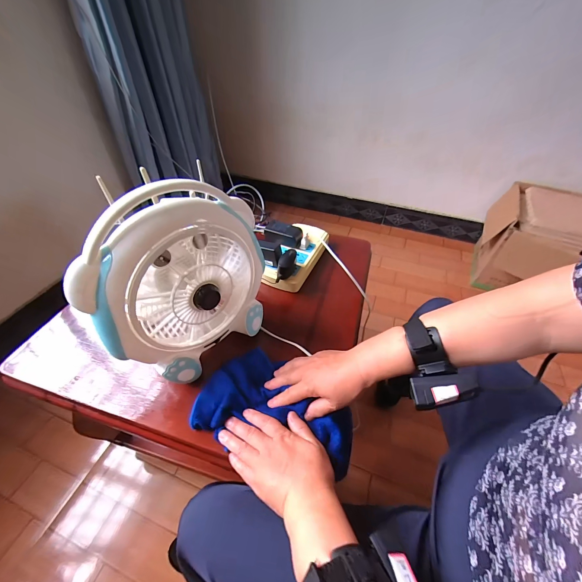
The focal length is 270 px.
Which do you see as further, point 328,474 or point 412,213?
point 412,213

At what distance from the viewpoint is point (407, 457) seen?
0.821 metres

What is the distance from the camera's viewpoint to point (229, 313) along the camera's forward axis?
0.463 meters

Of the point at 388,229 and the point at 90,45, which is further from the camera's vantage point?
the point at 388,229

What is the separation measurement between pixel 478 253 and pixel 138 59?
5.574ft

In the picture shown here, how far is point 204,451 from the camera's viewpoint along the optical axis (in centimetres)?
39.6

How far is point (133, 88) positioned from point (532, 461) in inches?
55.62

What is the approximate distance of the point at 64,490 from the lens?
745 millimetres

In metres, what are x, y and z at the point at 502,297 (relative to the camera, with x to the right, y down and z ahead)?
(0.233, 0.007, 0.303)

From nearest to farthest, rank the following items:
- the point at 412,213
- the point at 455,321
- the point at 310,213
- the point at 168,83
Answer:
1. the point at 455,321
2. the point at 168,83
3. the point at 412,213
4. the point at 310,213

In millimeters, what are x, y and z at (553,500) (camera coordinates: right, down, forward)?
(178, 142, 186)

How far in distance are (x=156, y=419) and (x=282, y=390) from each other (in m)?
0.190

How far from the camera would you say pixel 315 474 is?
309 millimetres

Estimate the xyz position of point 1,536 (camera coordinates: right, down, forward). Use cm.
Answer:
(-72.0, 61.1, 68.3)

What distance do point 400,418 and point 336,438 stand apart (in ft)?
2.091

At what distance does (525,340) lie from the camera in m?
0.283

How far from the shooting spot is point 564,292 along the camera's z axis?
0.862 ft

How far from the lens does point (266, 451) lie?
1.112ft

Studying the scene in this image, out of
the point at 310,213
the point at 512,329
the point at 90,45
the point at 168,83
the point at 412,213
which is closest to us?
the point at 512,329

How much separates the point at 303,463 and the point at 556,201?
1.471m

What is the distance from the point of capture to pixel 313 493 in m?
0.288

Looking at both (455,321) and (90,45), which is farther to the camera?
(90,45)

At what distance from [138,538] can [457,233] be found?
183.1 centimetres
